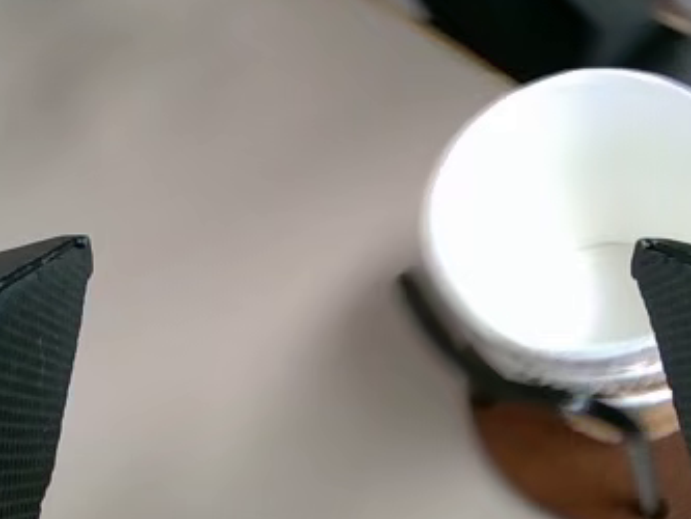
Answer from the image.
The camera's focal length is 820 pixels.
Query: Which object has the greater depth, point x=50, y=260 or point x=550, y=102?
Result: point x=550, y=102
Query: Which object has the greater depth, point x=470, y=447 or point x=596, y=410?
Result: point x=470, y=447
Query: Which object has the greater depth, point x=472, y=445 or point x=542, y=160?
Result: point x=472, y=445
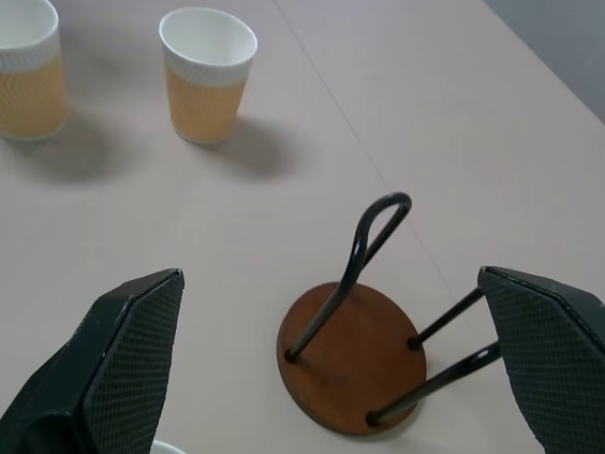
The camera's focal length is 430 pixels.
Query: Which object has the greater depth, the holder at pixel x=355, y=351 or point x=575, y=108?
Result: point x=575, y=108
Query: Which object has the greater depth, point x=400, y=149 or point x=583, y=346?
Result: point x=400, y=149
Query: Which object has the greater depth, point x=398, y=166 or point x=223, y=41?
Result: point x=398, y=166
